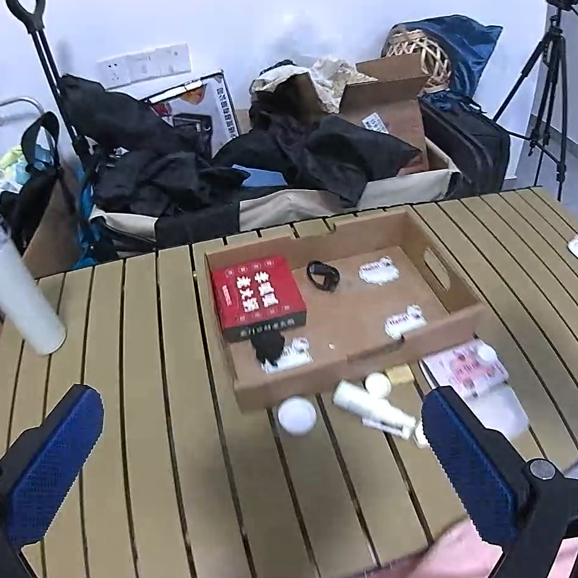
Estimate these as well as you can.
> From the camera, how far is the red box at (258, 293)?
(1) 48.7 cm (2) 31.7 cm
1
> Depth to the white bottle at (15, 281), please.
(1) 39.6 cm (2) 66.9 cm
1
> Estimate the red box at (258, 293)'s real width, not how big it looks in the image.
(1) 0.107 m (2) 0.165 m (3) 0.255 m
1
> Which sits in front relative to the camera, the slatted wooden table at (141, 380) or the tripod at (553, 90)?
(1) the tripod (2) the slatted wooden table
2
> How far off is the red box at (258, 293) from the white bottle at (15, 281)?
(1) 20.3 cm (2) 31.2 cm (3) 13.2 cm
2
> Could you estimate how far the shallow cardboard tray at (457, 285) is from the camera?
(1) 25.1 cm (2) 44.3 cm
2
